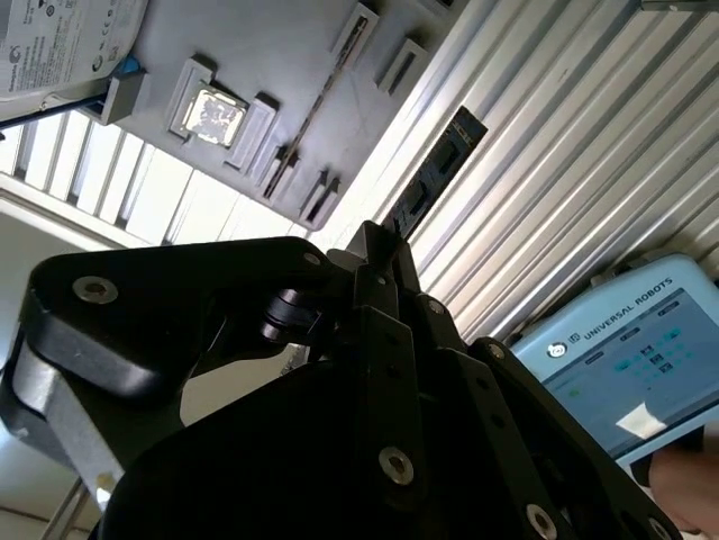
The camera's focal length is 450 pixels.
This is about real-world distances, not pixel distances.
Measured point to point, the spot at pixel column 215, row 260 and the spot at pixel column 362, row 278 are 4 centimetres apart.
Looking at the spot at pixel column 215, row 260 and the spot at pixel column 431, row 242, the camera sits closer to the spot at pixel column 215, row 260.
The additional distance from the camera to the spot at pixel column 276, row 110, beyond the spot at pixel column 362, row 278, is 20 centimetres.
